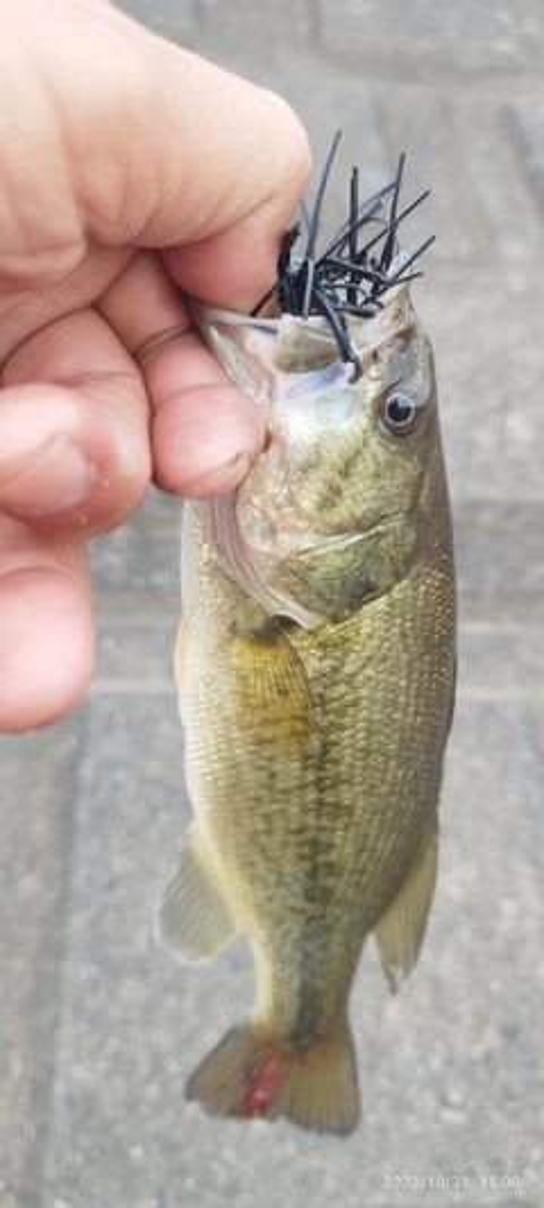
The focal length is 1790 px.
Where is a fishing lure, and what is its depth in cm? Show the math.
Pixel: (345, 261)
Edge pixels: (307, 318), (404, 155)
Size in pixels = sqrt((404 - 307)^2 + (318 - 155)^2) = 190 px
True size: about 3.4 cm
Depth = focal length * true size / size in pixels = 1790 * 3.4 / 190 = 32.0 cm
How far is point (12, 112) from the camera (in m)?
0.294
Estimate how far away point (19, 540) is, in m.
0.322
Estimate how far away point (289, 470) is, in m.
0.330
